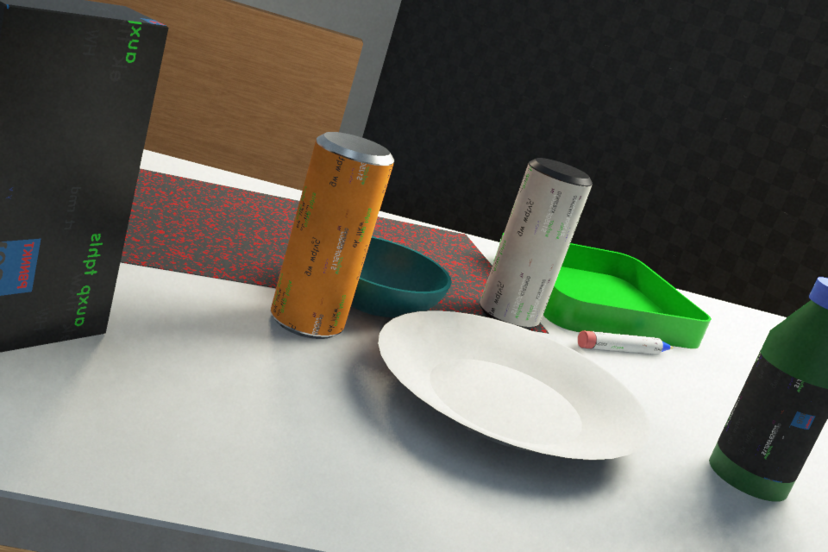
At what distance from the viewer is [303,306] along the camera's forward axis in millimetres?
631

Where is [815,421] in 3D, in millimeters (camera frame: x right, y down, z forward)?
(257, 93, 603)

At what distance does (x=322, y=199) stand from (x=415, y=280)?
0.565 feet

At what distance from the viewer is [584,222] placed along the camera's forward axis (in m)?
3.255

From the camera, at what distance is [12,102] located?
45.2 centimetres

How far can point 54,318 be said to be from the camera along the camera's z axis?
1.737ft

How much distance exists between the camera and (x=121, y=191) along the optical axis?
52.6cm

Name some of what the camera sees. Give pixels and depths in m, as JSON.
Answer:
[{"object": "tray", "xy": [622, 290], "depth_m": 0.957}, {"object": "plate", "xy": [514, 385], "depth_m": 0.661}]

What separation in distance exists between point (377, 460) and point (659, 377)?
1.088ft

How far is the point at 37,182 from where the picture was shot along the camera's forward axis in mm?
482

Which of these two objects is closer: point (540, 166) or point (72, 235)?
point (72, 235)

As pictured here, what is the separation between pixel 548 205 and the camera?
733 mm

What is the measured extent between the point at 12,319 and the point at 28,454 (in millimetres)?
99

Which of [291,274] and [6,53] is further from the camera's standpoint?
[291,274]

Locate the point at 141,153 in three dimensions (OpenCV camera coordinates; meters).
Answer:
(-0.152, -0.069, 0.525)

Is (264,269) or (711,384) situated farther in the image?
(711,384)

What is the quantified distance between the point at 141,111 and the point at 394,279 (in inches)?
11.75

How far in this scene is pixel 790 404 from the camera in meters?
0.599
